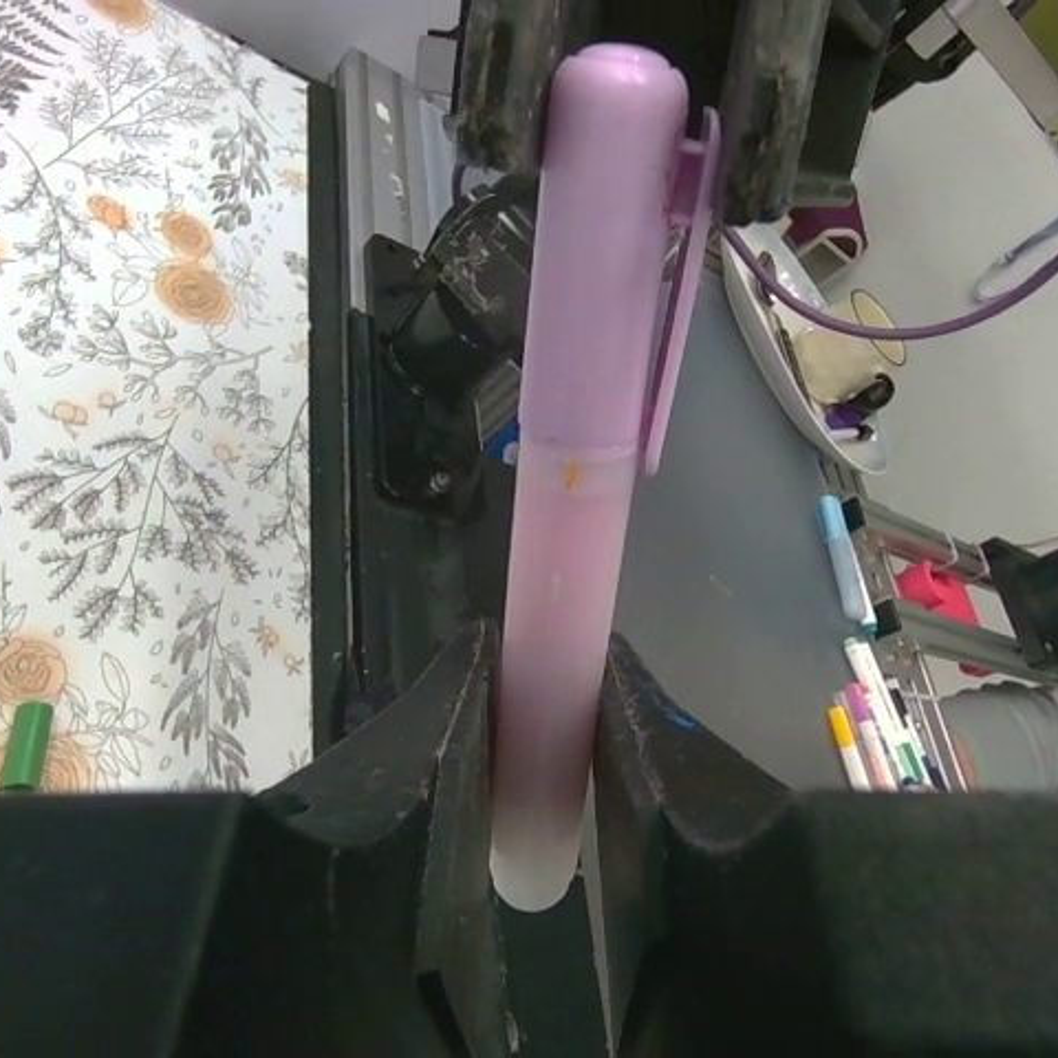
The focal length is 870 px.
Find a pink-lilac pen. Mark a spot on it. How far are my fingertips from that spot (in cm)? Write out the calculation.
Where the fingertips would meet: pixel (543, 641), depth ≈ 14.9 cm
Pink-lilac pen: pixel (616, 126), depth ≈ 8.6 cm
Ahead = object depth - fingertip depth = 8.6 - 14.9 = -6.3 cm
Right of the fingertips ≈ 0.8 cm
Down from the fingertips ≈ -5.9 cm
Distance = sqrt(ahead^2 + right^2 + down^2) = sqrt((-6.3)^2 + 0.8^2 + (-5.9)^2) = 8.7 cm
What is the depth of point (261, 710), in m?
0.37
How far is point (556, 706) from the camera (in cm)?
11.5
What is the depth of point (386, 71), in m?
0.66
